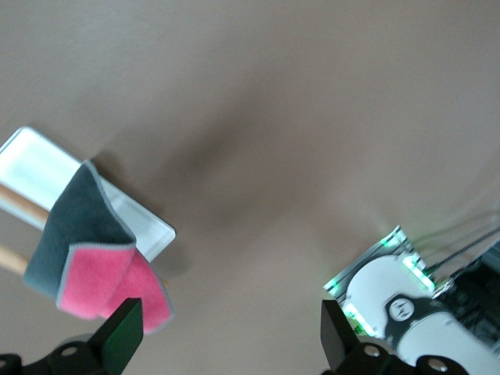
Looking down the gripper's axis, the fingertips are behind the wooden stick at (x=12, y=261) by 102 millimeters.
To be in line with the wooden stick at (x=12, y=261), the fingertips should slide 203 millimeters to the left.
